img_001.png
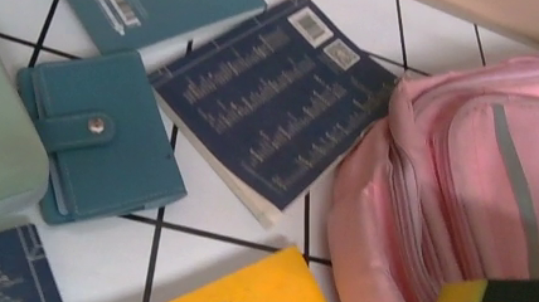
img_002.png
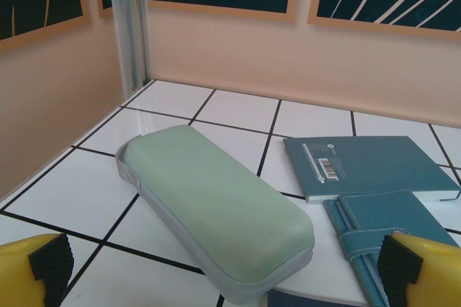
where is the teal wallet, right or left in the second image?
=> right
